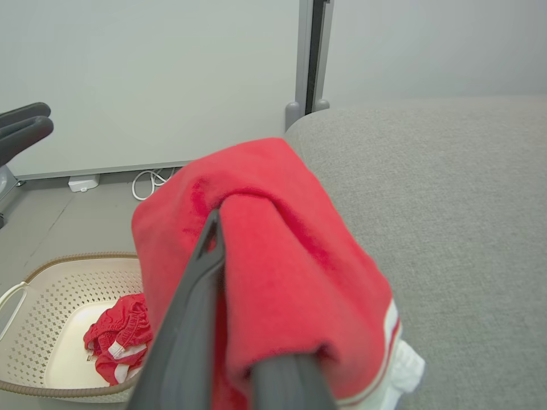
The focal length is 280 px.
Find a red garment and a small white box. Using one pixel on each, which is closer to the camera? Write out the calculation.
Red garment: at (118, 336), depth ≈ 47.1 cm
Small white box: at (83, 183), depth ≈ 95.7 cm
Depths: 47.1 < 95.7
Answer: red garment
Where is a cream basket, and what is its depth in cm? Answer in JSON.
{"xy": [35, 362], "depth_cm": 50.6}
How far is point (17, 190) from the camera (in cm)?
100.7
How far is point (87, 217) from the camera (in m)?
0.860
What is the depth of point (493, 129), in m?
0.351
